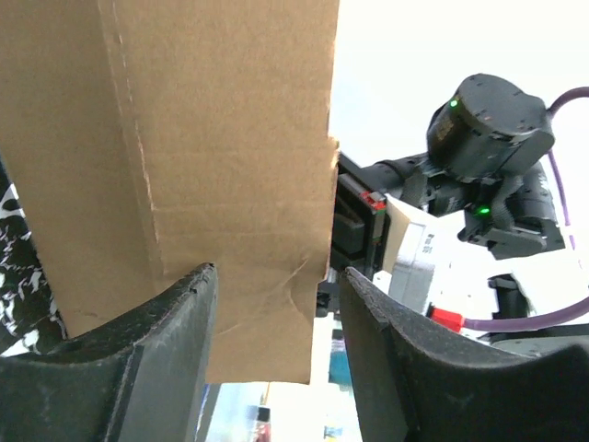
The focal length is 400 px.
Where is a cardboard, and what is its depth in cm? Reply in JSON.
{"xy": [155, 100], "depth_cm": 11.7}
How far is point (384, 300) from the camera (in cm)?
10.5
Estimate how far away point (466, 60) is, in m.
0.58
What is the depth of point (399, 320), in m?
0.09
